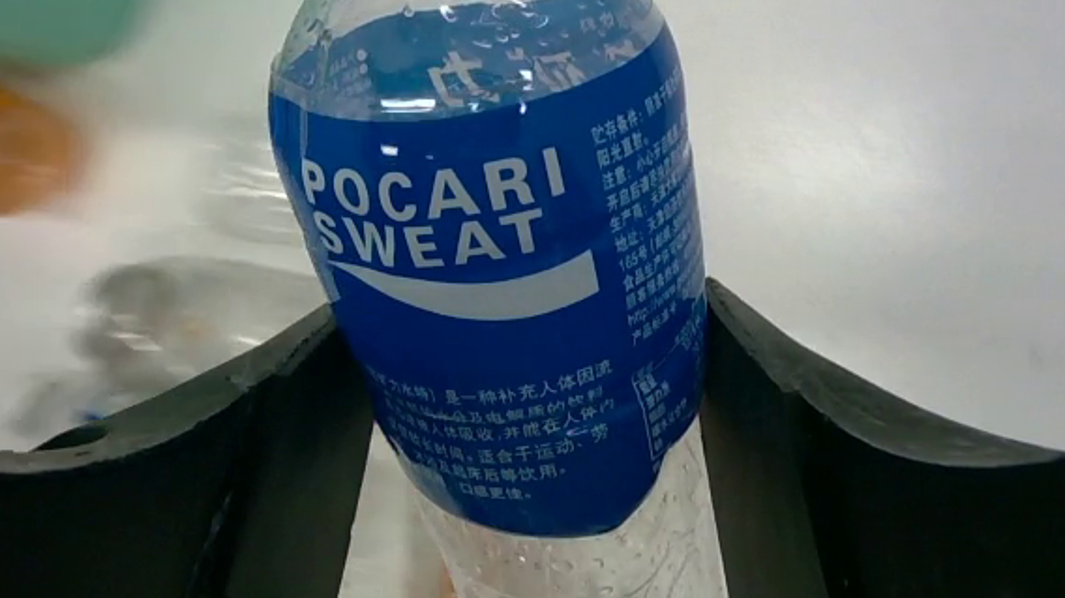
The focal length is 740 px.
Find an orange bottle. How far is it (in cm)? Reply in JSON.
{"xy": [21, 149], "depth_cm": 37.7}
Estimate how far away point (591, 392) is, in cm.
9.9
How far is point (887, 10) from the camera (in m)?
0.36
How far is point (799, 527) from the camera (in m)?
0.08
